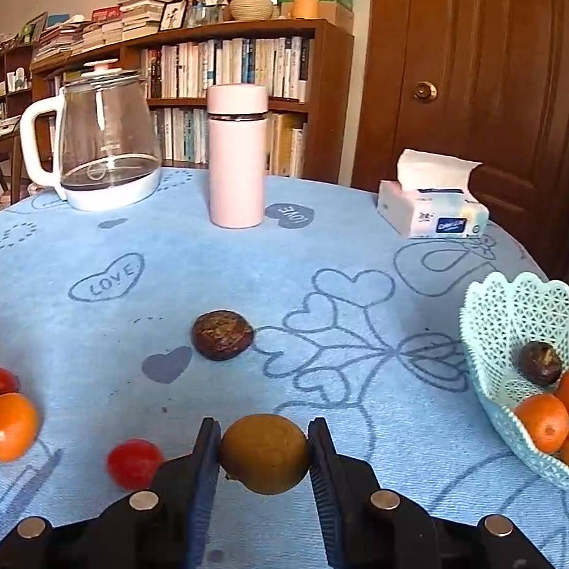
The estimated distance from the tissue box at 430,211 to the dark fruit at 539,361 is 24 centimeters.
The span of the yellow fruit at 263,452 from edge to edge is 3 centimeters.
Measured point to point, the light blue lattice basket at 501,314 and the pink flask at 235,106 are 31 centimeters apart.
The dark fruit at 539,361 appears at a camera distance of 23 centimeters.
